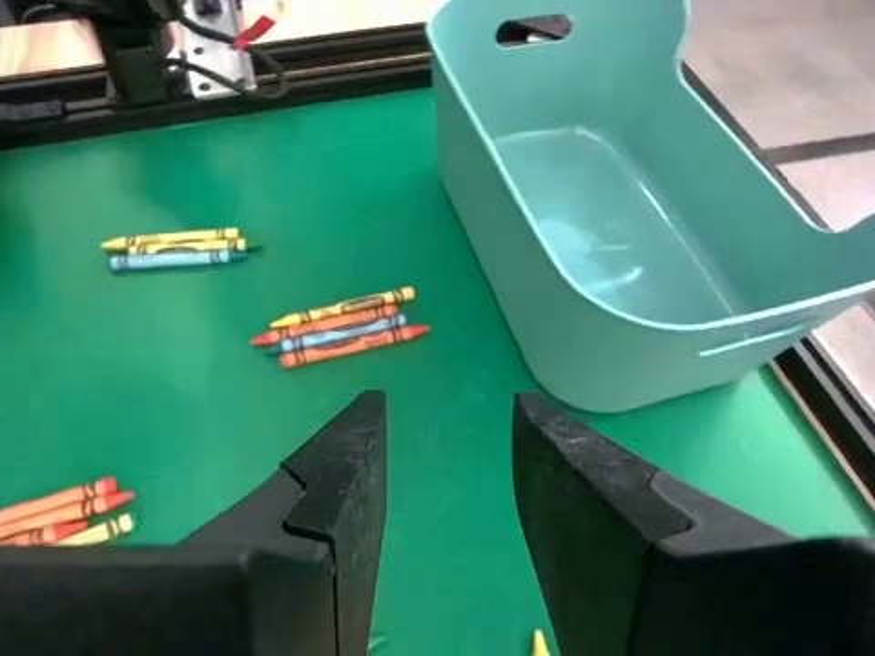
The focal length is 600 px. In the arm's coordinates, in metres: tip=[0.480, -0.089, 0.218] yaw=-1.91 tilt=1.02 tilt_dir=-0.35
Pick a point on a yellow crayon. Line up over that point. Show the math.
Yellow crayon: pixel (391, 297)
Going straight down, the gripper lands at: (422, 644)
Gap right in the picture ≈ -0.017 m
Gap up in the picture ≈ 0.198 m
Picture right, in the arm's axes = (cos(yaw), sin(yaw)) = (cos(-1.91), sin(-1.91)) = (-0.333, -0.943)
Picture up, in the arm's axes = (-sin(yaw), cos(yaw)) = (0.943, -0.333)
Move = gap right × picture right + gap up × picture up = -0.017 × (-0.333, -0.943) + 0.198 × (0.943, -0.333) = (0.192, -0.050) m
Target = tip + move = (0.480, -0.089) + (0.192, -0.050) = (0.672, -0.139) m
Length of the move = √(0.192² + (-0.050)²) = 0.198 m
Lined up before the move (within 0.02 m)? 0.198 ≥ 0.02, so no
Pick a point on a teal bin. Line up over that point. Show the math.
Teal bin: pixel (666, 272)
Going straight down, the gripper lands at: (422, 644)
Gap right in the picture ≈ 0.171 m
Gap up in the picture ≈ 0.225 m
Picture right, in the arm's axes = (cos(yaw), sin(yaw)) = (cos(-1.91), sin(-1.91)) = (-0.333, -0.943)
Picture up, in the arm's axes = (-sin(yaw), cos(yaw)) = (0.943, -0.333)
Move = gap right × picture right + gap up × picture up = 0.171 × (-0.333, -0.943) + 0.225 × (0.943, -0.333) = (0.155, -0.236) m
Target = tip + move = (0.480, -0.089) + (0.155, -0.236) = (0.635, -0.325) m
Length of the move = √(0.155² + (-0.236)²) = 0.282 m
Lined up before the move (within 0.02 m)? 0.282 ≥ 0.02, so no
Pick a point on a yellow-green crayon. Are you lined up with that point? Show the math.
Yellow-green crayon: pixel (219, 234)
Going straight down, the gripper lands at: (422, 644)
Gap right in the picture ≈ -0.136 m
Gap up in the picture ≈ 0.250 m
Picture right, in the arm's axes = (cos(yaw), sin(yaw)) = (cos(-1.91), sin(-1.91)) = (-0.333, -0.943)
Picture up, in the arm's axes = (-sin(yaw), cos(yaw)) = (0.943, -0.333)
Move = gap right × picture right + gap up × picture up = -0.136 × (-0.333, -0.943) + 0.250 × (0.943, -0.333) = (0.281, 0.045) m
Target = tip + move = (0.480, -0.089) + (0.281, 0.045) = (0.761, -0.044) m
Length of the move = √(0.281² + 0.045²) = 0.285 m
Lined up (within 0.02 m)? 0.285 ≥ 0.02, so no
